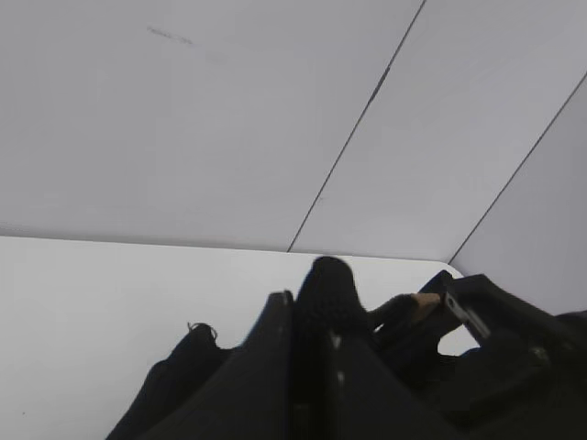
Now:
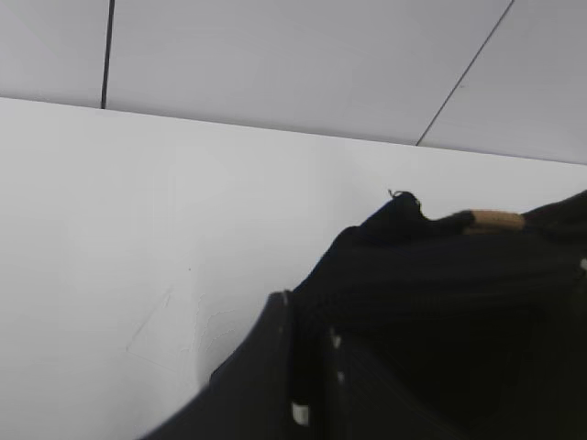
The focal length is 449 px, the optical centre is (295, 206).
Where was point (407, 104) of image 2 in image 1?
[274, 215]
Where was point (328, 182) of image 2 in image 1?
[198, 294]
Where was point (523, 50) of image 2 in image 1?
[367, 169]
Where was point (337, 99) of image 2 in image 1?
[206, 212]
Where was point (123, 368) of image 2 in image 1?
out of view
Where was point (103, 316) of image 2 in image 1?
out of view
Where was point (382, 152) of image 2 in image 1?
[254, 260]
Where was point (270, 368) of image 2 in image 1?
on the gripper
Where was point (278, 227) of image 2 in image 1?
[139, 348]
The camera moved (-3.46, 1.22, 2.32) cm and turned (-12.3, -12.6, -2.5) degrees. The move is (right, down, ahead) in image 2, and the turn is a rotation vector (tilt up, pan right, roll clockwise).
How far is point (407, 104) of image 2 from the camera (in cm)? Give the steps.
Match in image 1: (274, 215)
Lens distortion: small
Corrected for the turn = (274, 215) rotated by (12.3, 12.6, 2.5) degrees = (376, 118)
Shift in x = 376 − 407 = -31 px
Pixels from centre = 376 − 295 = 81 px
Depth = (focal length × move right − pixels from centre × move ahead) ÷ shift = (449 × (-3.46) − 81 × 2.32) ÷ (-31) = (-1553.54 − 187.92) ÷ (-31) = -1741.46 ÷ (-31) = 56.2 cm
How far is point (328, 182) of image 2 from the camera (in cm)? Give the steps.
Match in image 1: (198, 294)
Lens distortion: small
Corrected for the turn = (198, 294) rotated by (12.3, 12.6, 2.5) degrees = (298, 193)
Shift in x = 298 − 328 = -30 px
Pixels from centre = 298 − 295 = 3 px
Depth = (focal length × move right − pixels from centre × move ahead) ÷ shift = (449 × (-3.46) − 3 × 2.32) ÷ (-30) = (-1553.54 − 6.96) ÷ (-30) = -1560.5 ÷ (-30) = 52.0 cm
